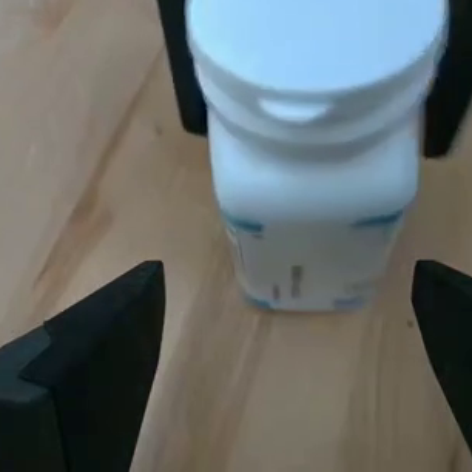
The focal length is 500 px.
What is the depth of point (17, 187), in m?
0.163
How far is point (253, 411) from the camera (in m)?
0.123
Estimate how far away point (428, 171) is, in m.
0.150
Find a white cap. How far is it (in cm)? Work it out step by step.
Position in the image: (316, 8)
Edge pixels: (187, 12), (444, 5)
Size in the image = √((444 − 187)² + (12 − 5)²) = 257 px
Actual size ≈ 3.6 cm
Distance from the camera = focal length × actual size / size in the image = 500 × 3.6 / 257 = 7.0 cm
